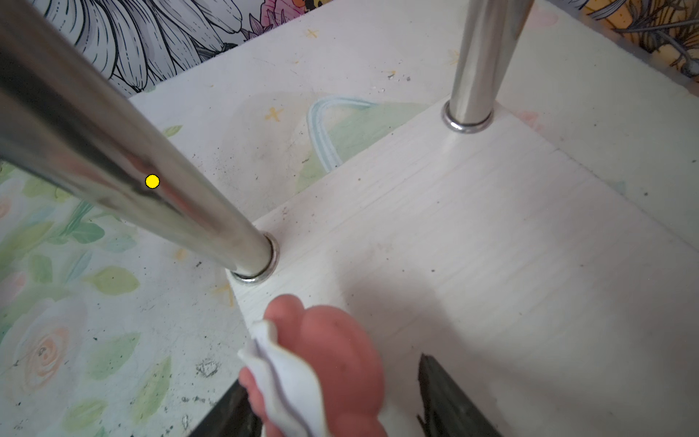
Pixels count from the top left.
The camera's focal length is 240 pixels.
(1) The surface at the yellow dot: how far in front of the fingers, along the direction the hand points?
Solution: 1.0 cm
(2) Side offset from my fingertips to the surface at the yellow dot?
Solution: 5.5 cm left
